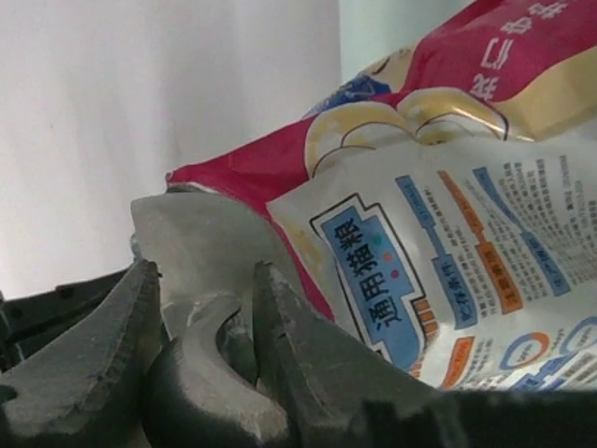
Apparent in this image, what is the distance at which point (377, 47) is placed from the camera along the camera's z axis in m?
0.688

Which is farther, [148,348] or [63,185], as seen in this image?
[63,185]

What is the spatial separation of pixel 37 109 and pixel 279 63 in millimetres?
302

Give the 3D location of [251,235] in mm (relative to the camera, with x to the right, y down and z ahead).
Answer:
(-13, 3, 172)

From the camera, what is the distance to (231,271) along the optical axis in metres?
0.160

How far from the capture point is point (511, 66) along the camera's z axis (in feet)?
1.027

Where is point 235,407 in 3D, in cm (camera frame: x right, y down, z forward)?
(-1.0, 2.7, 9.3)

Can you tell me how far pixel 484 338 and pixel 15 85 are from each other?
0.603 metres

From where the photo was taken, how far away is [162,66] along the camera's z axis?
0.735 metres

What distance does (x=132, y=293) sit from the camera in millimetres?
114

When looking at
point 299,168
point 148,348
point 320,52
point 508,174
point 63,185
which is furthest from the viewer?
point 320,52

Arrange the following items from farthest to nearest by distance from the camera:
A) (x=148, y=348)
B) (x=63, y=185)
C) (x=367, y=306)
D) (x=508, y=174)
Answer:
(x=63, y=185)
(x=508, y=174)
(x=367, y=306)
(x=148, y=348)

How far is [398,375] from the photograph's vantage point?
0.084 meters

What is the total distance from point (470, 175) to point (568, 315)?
0.074 m

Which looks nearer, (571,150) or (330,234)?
(330,234)

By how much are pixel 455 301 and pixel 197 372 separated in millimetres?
182

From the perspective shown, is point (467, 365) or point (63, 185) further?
point (63, 185)

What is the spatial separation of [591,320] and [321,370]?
25.6 cm

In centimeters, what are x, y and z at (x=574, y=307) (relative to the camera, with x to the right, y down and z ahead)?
(11.9, 3.6, 29.7)

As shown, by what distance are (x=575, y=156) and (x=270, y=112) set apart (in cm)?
54.0

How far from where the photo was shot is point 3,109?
0.683 metres

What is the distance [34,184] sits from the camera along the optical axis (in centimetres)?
73.2

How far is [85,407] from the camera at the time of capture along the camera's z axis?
6.5cm
